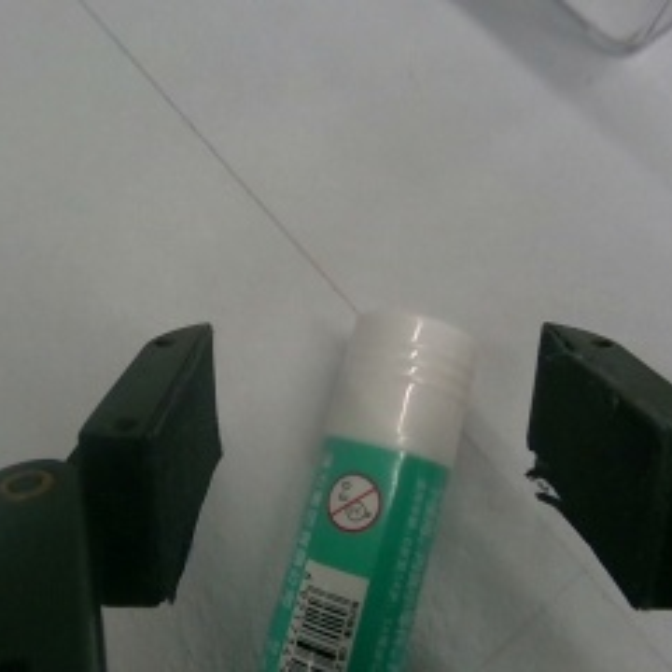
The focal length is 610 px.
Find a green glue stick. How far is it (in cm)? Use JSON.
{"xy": [340, 631], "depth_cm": 9.8}
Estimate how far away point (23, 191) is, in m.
0.152
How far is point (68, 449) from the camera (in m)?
0.133
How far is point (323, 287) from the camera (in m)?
0.142
